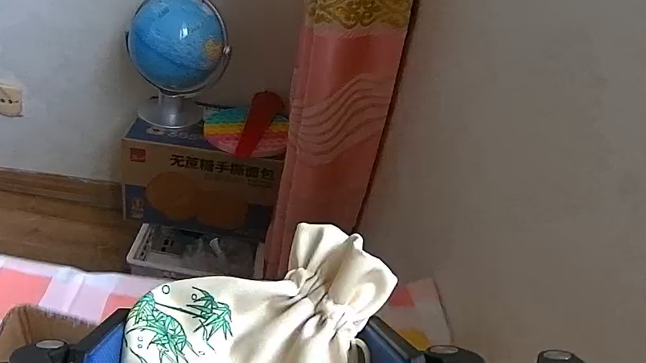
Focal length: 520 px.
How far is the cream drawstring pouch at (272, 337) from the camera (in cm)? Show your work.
True size: about 5.5 cm
Edges: (134, 306), (348, 355)
Size in pixels = sqrt((348 - 134)^2 + (355 - 306)^2) = 220 px
Depth = focal length * true size / size in pixels = 520 * 5.5 / 220 = 13.0 cm
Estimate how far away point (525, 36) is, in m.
0.359
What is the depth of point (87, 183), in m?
1.364
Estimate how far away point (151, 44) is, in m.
0.945
